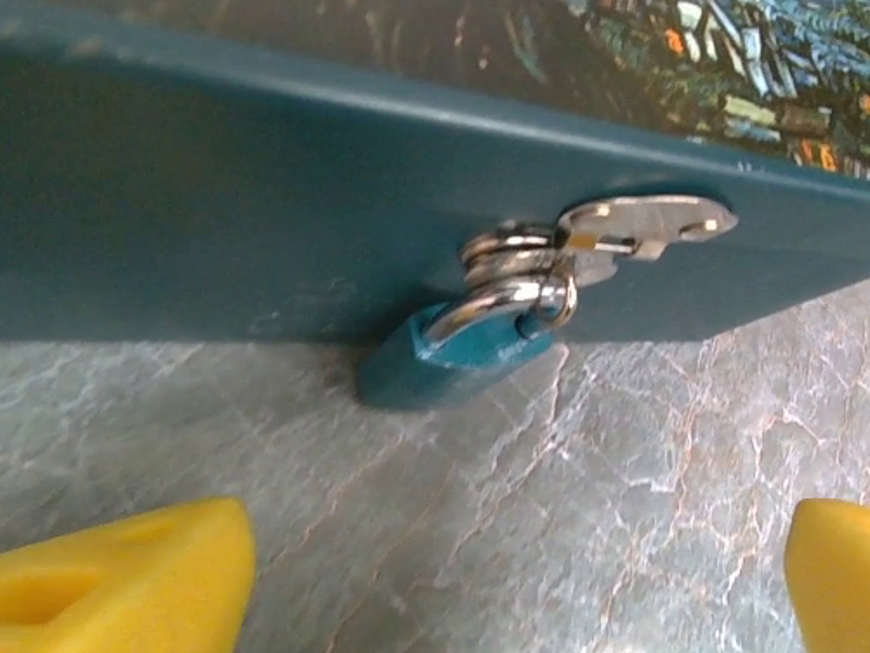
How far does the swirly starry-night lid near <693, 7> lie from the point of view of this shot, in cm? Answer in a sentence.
I'd estimate 7.3 cm.

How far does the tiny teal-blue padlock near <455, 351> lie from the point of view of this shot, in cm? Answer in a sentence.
I'd estimate 9.7 cm.

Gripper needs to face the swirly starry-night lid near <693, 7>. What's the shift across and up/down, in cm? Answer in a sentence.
1.8 cm right and 6.6 cm up should do it.

